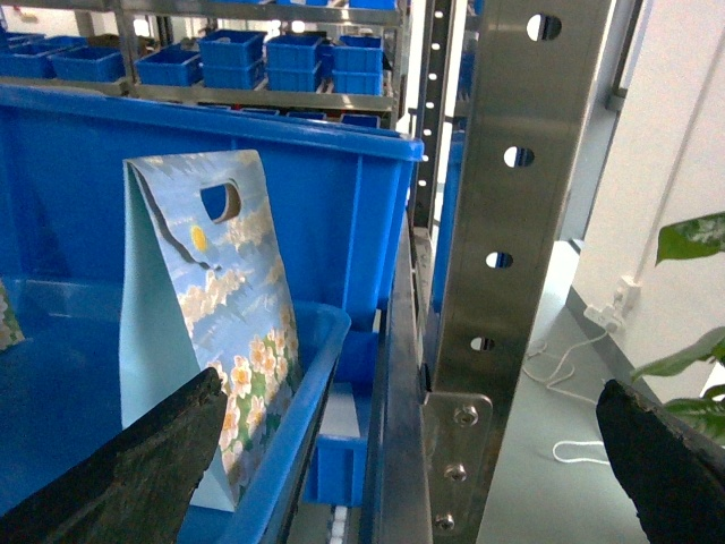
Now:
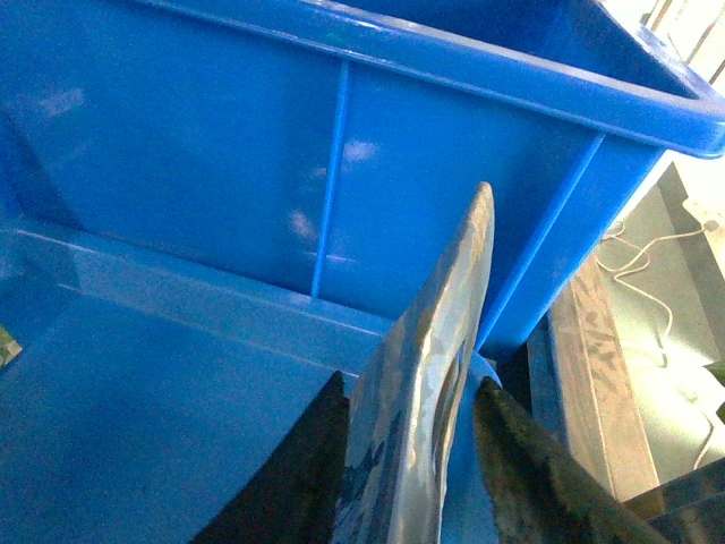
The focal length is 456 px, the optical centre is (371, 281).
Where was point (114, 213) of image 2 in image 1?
[98, 257]
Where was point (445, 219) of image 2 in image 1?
[302, 224]
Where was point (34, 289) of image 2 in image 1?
[30, 319]
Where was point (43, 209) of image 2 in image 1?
[47, 263]
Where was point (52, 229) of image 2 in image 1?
[51, 277]
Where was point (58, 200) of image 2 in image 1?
[60, 253]
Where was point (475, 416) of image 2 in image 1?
on the gripper
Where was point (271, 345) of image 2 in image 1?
hidden
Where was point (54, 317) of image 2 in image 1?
[45, 330]
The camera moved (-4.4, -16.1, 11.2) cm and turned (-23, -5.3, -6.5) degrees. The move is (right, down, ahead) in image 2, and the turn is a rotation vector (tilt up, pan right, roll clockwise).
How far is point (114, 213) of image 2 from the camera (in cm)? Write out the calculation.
In image 1: (98, 257)
Lens distortion: small
Corrected for the turn = (98, 257) rotated by (23, 5.3, 6.5) degrees = (139, 33)
Shift in y = 33 − 213 = -180 px
Pixels from centre = 33 − 281 = -248 px
Depth = (focal length × move down − pixels from centre × move ahead) ÷ shift = (456 × (-16.1) − (-248) × 11.2) ÷ (-180) = (-7341.6 − (-2777.6)) ÷ (-180) = -4564 ÷ (-180) = 25.4 cm
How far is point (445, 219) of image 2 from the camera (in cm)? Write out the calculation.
In image 1: (302, 224)
Lens distortion: small
Corrected for the turn = (302, 224) rotated by (23, 5.3, 6.5) degrees = (357, 12)
Shift in y = 12 − 219 = -207 px
Pixels from centre = 12 − 281 = -269 px
Depth = (focal length × move down − pixels from centre × move ahead) ÷ shift = (456 × (-16.1) − (-269) × 11.2) ÷ (-207) = (-7341.6 − (-3012.8)) ÷ (-207) = -4328.8 ÷ (-207) = 20.9 cm
